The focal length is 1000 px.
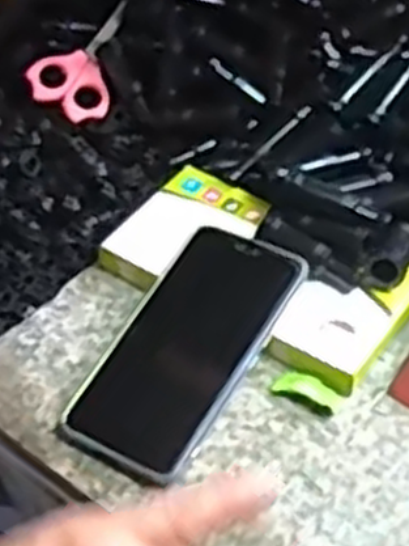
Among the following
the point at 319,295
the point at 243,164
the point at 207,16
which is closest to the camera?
the point at 319,295

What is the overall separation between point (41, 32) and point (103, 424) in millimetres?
333

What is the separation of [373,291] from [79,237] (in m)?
0.198

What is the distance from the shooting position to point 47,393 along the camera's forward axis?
1.867 feet

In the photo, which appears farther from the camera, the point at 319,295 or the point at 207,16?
the point at 207,16

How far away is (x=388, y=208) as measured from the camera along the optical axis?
628 mm

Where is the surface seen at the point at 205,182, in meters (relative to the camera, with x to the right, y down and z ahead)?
(0.000, -0.059, 0.674)

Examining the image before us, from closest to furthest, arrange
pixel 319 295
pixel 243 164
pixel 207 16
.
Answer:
pixel 319 295, pixel 243 164, pixel 207 16

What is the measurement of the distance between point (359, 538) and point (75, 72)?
16.08 inches

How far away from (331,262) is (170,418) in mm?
137

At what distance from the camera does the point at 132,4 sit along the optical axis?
2.540 ft

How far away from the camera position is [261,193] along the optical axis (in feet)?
2.116

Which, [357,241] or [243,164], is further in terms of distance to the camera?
[243,164]

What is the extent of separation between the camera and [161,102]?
0.741 m

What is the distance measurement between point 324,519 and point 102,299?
0.200m

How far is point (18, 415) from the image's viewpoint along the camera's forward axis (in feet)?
1.833

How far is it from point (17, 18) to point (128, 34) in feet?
0.271

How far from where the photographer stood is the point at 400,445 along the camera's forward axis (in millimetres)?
546

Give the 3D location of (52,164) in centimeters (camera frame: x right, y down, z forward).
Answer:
(-10.8, -7.7, 71.8)

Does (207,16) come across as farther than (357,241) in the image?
Yes

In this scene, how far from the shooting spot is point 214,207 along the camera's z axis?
0.650 meters

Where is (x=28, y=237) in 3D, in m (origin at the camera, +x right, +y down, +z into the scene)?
(-0.119, -0.024, 0.672)

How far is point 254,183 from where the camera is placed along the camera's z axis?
65.2 cm
